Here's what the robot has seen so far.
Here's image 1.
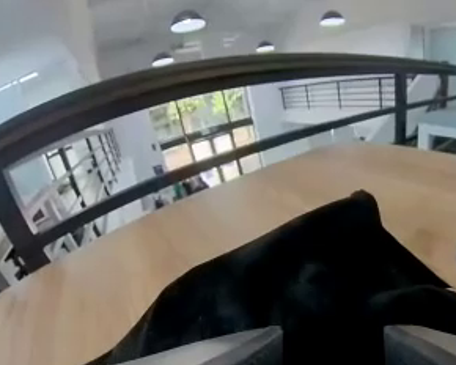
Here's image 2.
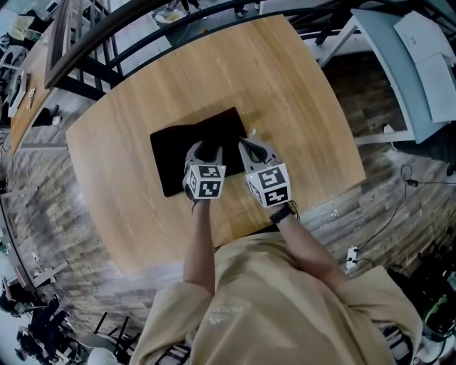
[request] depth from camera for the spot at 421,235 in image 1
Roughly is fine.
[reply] 19 centimetres
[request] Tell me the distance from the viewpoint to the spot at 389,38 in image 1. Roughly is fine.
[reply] 413 centimetres
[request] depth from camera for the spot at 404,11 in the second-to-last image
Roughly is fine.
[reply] 356 centimetres
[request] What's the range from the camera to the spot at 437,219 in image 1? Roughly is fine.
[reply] 20 centimetres
